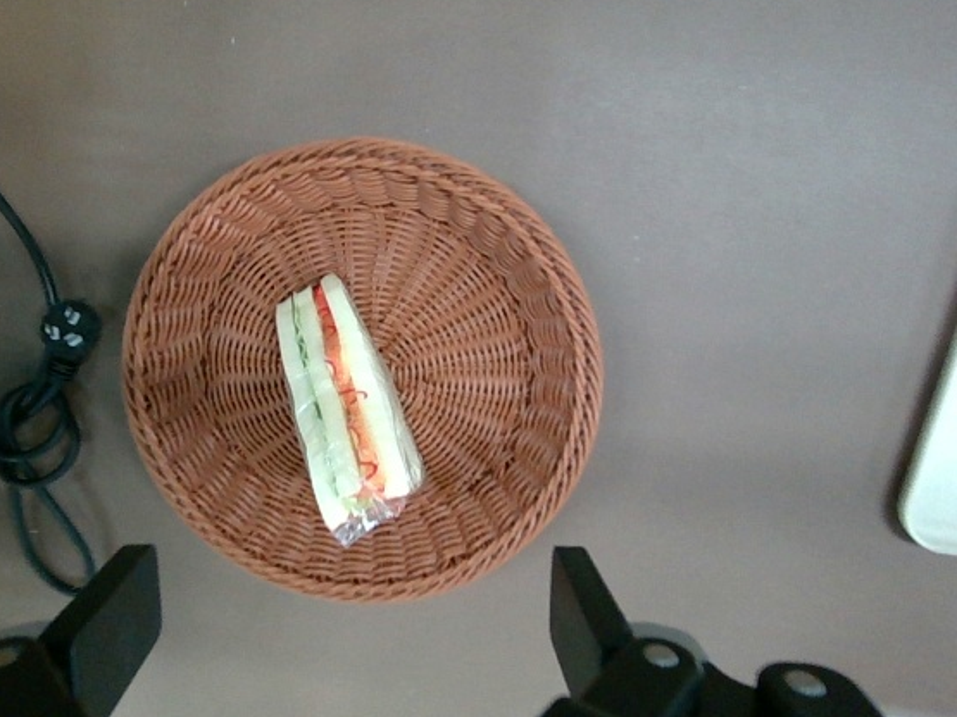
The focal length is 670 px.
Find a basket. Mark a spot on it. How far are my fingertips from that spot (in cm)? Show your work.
Where the fingertips would meet: pixel (360, 555), depth ≈ 16.3 cm
Basket: pixel (509, 352), depth ≈ 44.0 cm
Ahead = object depth - fingertip depth = 44.0 - 16.3 = 27.7 cm
Right of the fingertips ≈ 7.8 cm
Down from the fingertips ≈ -4.5 cm
Distance = sqrt(ahead^2 + right^2 + down^2) = sqrt(27.7^2 + 7.8^2 + (-4.5)^2) = 29.1 cm
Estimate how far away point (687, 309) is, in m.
0.444
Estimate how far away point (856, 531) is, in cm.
47.6
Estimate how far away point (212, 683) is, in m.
0.525
